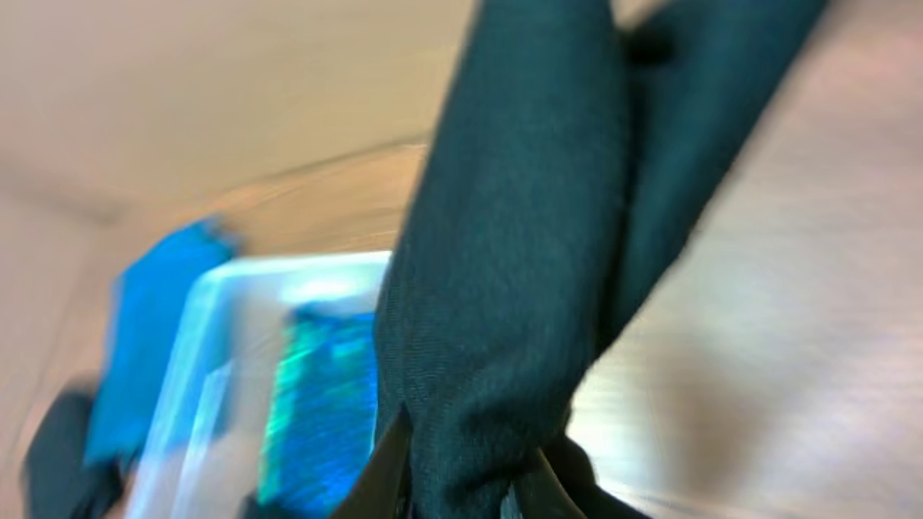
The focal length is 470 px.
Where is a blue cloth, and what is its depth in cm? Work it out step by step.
Pixel: (155, 281)
Edge pixels: (83, 459), (197, 222)
Size in the image = sqrt((197 - 83)^2 + (459 - 222)^2) = 263 px
Physical size: about 35.0 cm
Distance = focal length * physical size / size in the image = 470 * 35.0 / 263 = 62.5 cm
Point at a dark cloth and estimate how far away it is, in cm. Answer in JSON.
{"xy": [72, 490], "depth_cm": 63.7}
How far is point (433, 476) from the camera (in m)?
0.07
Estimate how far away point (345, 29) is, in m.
0.46
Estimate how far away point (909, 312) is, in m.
0.31
